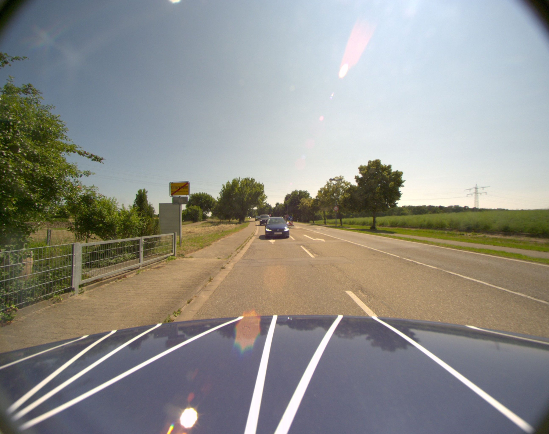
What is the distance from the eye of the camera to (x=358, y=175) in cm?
2607

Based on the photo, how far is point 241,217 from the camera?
5854cm

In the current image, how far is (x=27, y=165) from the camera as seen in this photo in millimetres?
2935

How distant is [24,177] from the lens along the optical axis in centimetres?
280

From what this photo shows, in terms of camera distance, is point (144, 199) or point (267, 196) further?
point (267, 196)

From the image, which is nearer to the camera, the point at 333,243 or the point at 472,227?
the point at 333,243

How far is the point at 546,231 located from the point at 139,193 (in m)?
24.4

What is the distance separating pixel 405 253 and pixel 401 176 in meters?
18.6

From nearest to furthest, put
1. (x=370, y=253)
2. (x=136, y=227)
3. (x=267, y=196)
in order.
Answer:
1. (x=136, y=227)
2. (x=370, y=253)
3. (x=267, y=196)

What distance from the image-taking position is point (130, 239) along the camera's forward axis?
21.3ft

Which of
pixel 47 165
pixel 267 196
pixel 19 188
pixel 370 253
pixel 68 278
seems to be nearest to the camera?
pixel 19 188

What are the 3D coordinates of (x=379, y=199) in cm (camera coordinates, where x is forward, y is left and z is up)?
(2225, -1201, 221)

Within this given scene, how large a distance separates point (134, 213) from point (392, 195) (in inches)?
975

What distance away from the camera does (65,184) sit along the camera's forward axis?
347cm

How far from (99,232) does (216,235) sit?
1144 cm

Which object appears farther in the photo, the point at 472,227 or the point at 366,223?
the point at 366,223

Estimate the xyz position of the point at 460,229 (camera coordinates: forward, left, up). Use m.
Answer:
(20.97, -20.16, -1.10)

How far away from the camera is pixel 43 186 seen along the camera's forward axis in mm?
2949

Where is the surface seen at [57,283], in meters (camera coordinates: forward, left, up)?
(3.54, 4.01, -1.17)

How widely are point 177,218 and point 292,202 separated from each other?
55.1 meters

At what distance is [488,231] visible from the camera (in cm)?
1661

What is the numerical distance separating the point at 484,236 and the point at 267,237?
17.0 metres

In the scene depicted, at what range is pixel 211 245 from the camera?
35.5 feet
